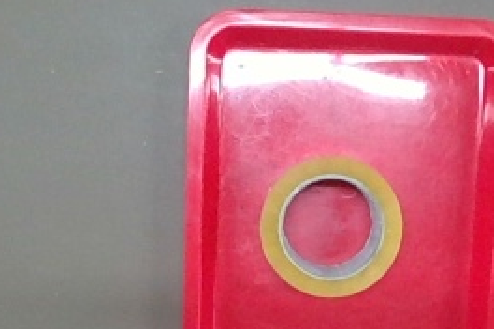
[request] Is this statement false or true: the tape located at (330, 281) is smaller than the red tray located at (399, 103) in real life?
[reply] True
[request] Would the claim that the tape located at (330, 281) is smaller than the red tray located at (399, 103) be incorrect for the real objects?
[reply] No
